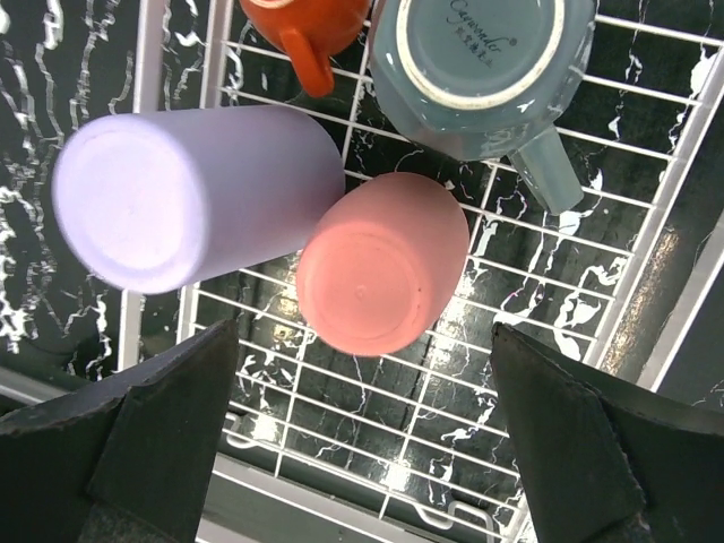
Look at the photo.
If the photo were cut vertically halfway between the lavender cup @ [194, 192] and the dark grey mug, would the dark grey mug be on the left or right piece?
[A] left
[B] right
[B] right

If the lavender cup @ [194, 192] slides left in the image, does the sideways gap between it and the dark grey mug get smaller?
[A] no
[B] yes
[A] no

